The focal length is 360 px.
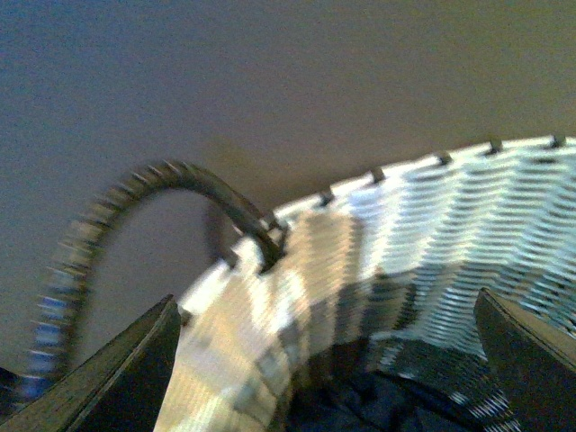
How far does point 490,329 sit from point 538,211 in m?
0.200

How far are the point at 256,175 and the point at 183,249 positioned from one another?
8.5cm

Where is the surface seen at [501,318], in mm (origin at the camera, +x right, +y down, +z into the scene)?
(53, 24, 89)

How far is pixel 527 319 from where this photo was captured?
0.085 meters

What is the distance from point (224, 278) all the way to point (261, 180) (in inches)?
2.99

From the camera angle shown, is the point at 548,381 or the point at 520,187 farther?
the point at 520,187

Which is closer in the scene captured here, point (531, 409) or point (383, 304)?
point (531, 409)

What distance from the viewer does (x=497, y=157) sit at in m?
0.222

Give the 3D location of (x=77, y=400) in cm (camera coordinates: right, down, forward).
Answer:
(-3.8, 3.3, 6.5)

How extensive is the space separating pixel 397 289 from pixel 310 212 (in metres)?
0.144

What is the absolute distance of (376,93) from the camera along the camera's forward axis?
0.701 feet

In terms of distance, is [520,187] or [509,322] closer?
[509,322]

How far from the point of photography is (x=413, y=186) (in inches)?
8.88

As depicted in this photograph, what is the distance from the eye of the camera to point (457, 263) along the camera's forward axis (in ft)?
0.951

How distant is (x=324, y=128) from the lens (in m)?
0.222

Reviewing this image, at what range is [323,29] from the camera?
192 millimetres

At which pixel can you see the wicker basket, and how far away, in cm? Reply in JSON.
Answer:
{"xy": [468, 212], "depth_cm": 25.3}

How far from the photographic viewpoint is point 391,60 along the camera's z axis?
20.4cm
